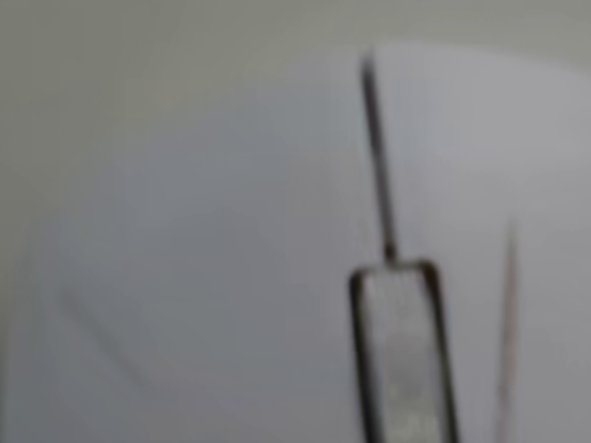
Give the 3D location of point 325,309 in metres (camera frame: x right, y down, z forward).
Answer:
(0.002, 0.006, 0.089)

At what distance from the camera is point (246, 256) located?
0.298 feet

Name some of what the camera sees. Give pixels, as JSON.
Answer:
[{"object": "mouse", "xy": [412, 373]}]

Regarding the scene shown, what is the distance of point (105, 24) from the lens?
110 mm

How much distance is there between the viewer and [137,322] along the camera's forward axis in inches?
3.60

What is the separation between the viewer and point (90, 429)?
9.1 cm

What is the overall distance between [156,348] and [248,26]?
3.2 cm

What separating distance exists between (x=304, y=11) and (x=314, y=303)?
1.20 inches

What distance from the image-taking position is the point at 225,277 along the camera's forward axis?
0.091 meters

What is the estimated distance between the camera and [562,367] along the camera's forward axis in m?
0.088

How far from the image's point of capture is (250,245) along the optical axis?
9.1 centimetres

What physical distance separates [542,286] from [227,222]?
23mm

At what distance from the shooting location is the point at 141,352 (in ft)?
0.298

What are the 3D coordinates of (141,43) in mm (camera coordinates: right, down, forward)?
(-13, -15, 111)
